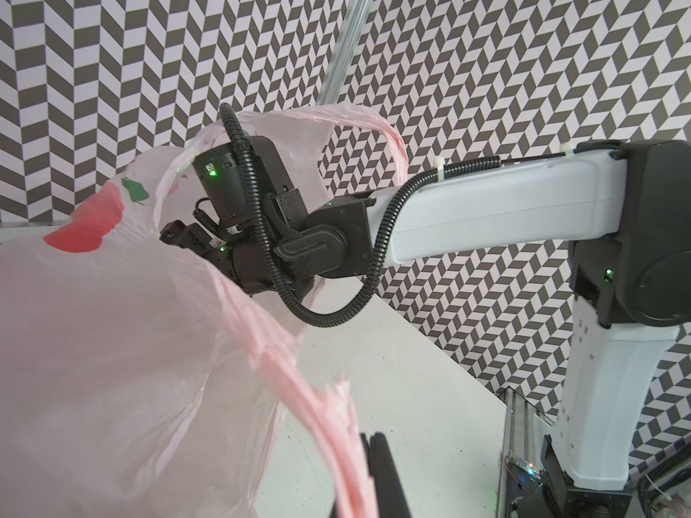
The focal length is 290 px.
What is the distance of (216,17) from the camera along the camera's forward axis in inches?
18.48

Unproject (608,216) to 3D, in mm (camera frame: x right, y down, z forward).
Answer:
(178, -27, 192)

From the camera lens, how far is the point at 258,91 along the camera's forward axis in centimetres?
58.9

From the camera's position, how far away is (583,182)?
7.45 inches

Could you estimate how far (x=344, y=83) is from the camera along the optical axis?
713 millimetres

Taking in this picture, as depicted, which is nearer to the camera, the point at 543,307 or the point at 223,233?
the point at 223,233

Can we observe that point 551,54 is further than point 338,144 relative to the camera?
No

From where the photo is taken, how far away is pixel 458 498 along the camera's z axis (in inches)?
14.44

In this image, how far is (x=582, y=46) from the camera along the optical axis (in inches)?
19.68

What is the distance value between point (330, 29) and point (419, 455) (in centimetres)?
76.7

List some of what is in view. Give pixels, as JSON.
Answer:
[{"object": "plastic bag", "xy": [72, 358]}]

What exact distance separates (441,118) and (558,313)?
455 millimetres

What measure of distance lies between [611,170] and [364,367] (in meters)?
0.40

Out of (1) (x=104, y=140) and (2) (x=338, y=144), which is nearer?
(1) (x=104, y=140)

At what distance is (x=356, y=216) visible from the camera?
9.10 inches

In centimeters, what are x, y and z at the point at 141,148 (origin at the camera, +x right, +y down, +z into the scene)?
(-32.4, -16.3, 48.1)

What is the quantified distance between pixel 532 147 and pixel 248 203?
558 millimetres

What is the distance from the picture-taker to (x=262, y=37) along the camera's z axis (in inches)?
21.18
